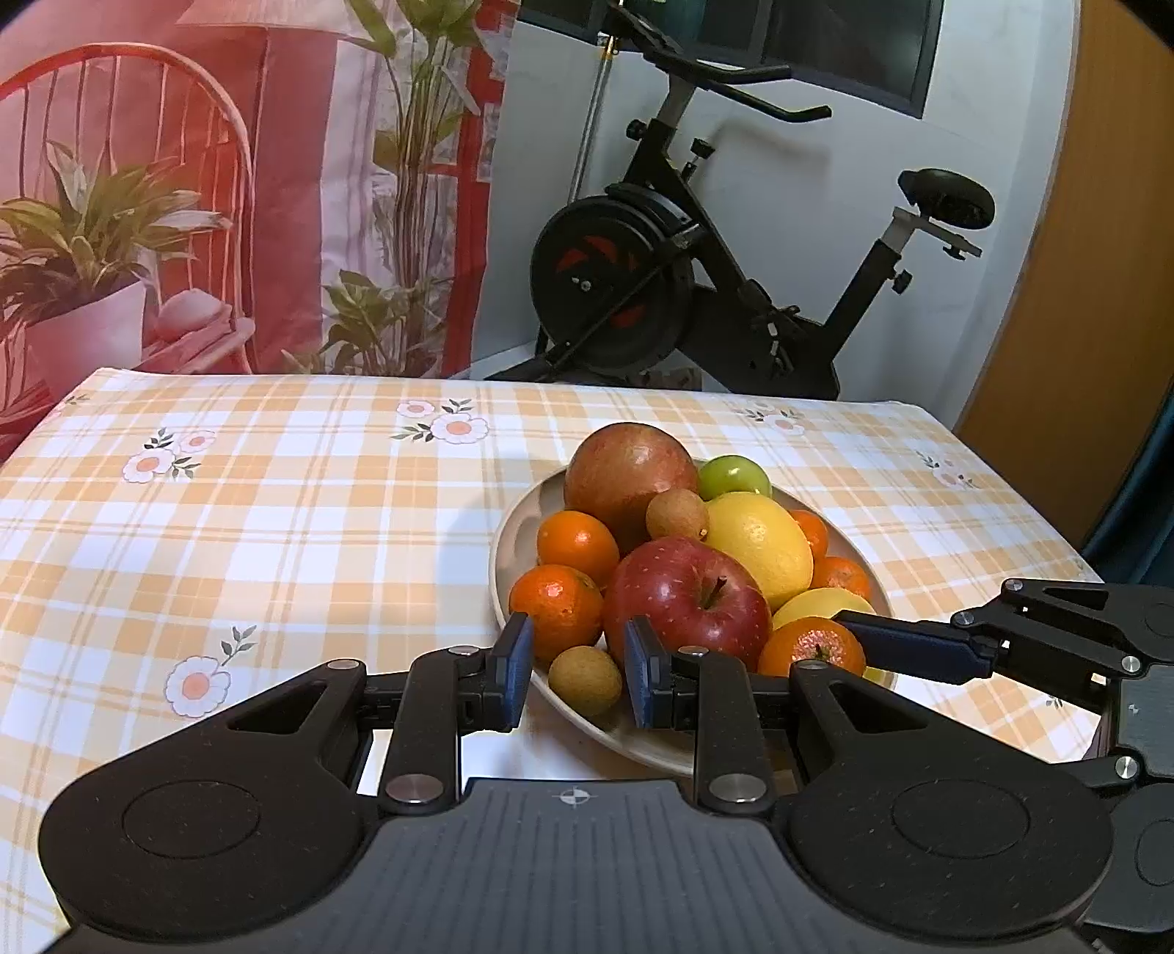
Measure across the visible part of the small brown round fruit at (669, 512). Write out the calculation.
Physical size ≈ 2.5 cm
Edge pixels: (646, 512), (707, 514)
Apparent size = √((707 - 646)² + (514 - 512)²) = 61 px
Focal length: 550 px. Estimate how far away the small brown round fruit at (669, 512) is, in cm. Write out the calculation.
Depth = focal length × physical size / apparent size = 550 × 2.5 / 61 = 22.5 cm
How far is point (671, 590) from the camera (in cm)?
18.0
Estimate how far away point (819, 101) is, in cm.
100.9
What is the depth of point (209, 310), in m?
0.480
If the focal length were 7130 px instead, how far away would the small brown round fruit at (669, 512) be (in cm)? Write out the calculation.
Depth = focal length × physical size / apparent size = 7130 × 2.5 / 61 = 292.2 cm
